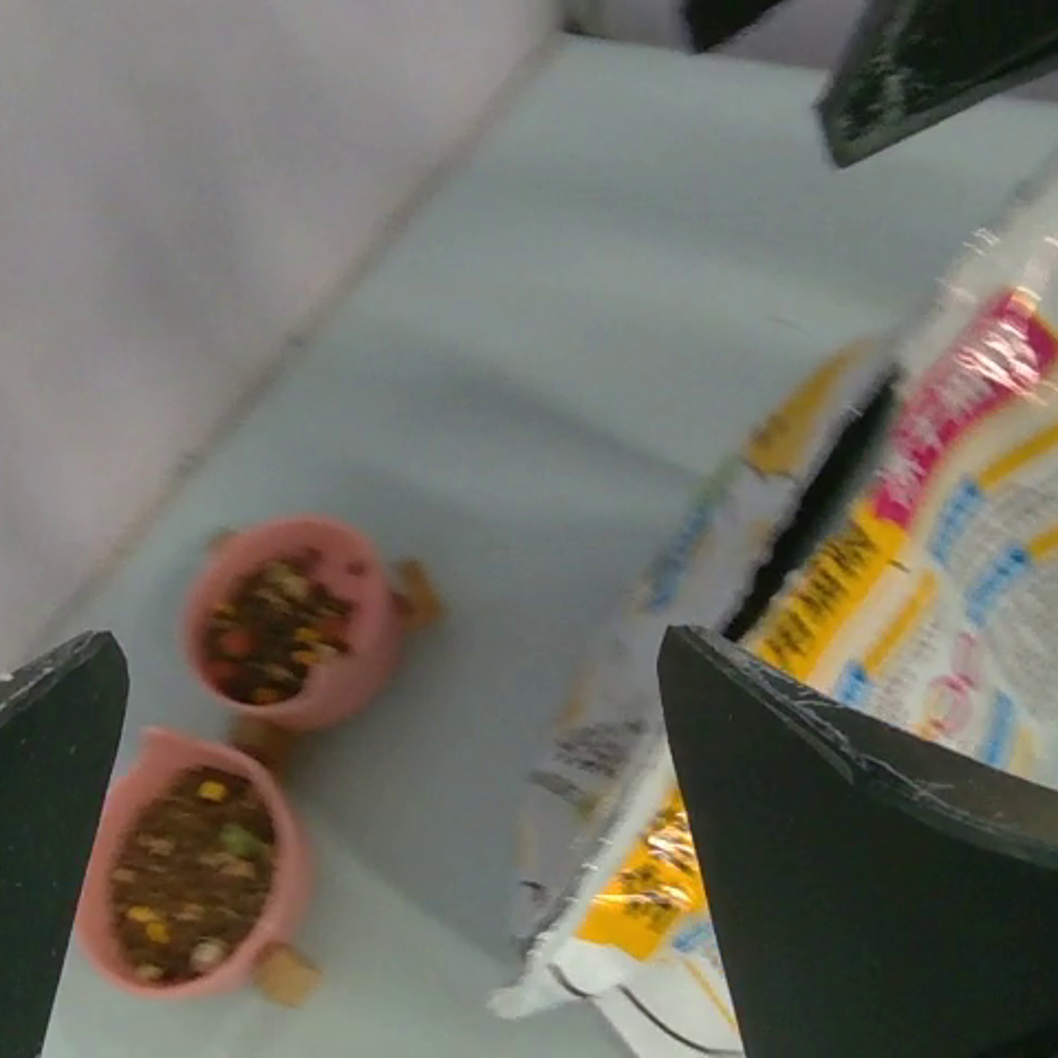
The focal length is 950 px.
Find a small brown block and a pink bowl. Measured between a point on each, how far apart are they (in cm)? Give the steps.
Small brown block: pixel (285, 970), depth ≈ 45.9 cm
Pink bowl: pixel (349, 677), depth ≈ 52.7 cm
Gap in the image plane ≈ 13.5 cm
Depth gap = 52.7 - 45.9 = 6.8 cm
Distance = √(gap in the image plane² + depth gap²) = √(13.5² + 6.8²) = 15.1 cm
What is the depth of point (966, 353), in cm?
30.0
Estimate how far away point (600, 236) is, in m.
0.713
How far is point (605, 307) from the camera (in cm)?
67.5
